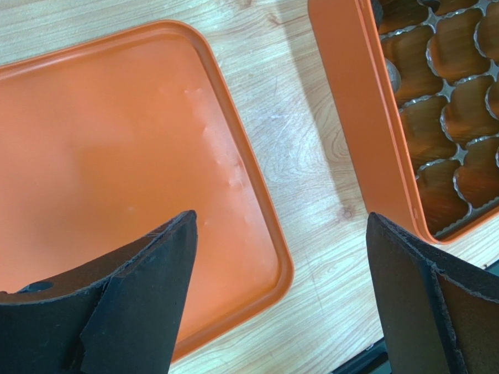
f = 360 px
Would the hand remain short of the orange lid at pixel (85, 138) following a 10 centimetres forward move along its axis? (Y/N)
N.

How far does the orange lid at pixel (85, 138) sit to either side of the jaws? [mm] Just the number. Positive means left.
+107

